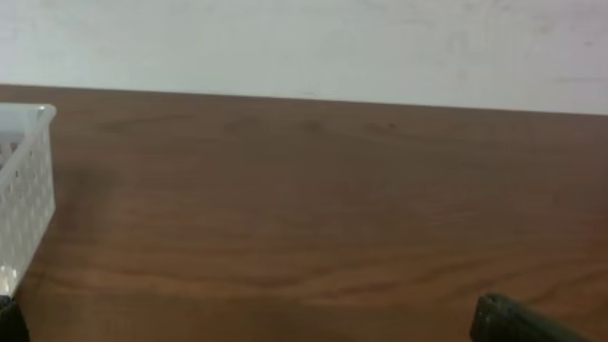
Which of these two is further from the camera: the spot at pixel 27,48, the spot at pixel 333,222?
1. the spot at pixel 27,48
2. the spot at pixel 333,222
1.
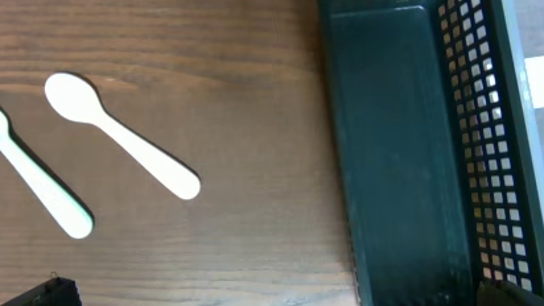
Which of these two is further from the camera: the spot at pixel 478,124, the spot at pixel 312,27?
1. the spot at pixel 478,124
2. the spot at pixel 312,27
2.
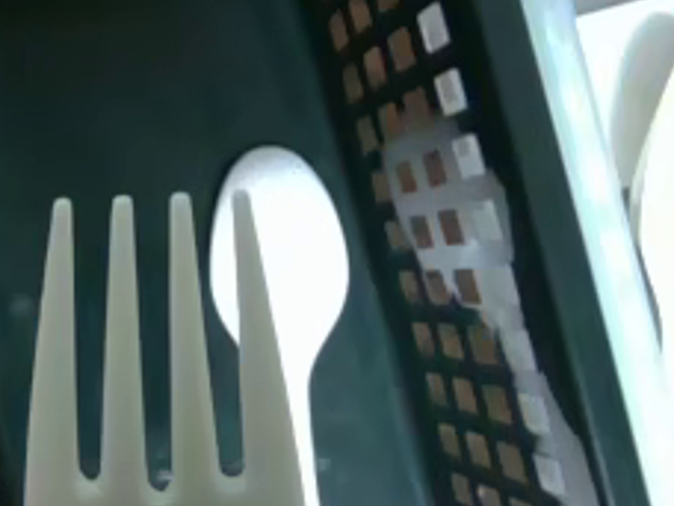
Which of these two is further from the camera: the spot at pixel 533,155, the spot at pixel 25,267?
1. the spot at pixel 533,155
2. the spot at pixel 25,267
2.
